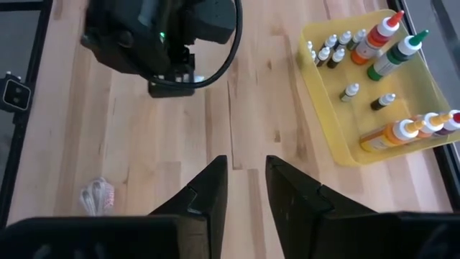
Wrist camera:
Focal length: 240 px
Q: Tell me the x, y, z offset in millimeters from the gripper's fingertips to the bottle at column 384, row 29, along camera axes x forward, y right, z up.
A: (267, 243, 177)
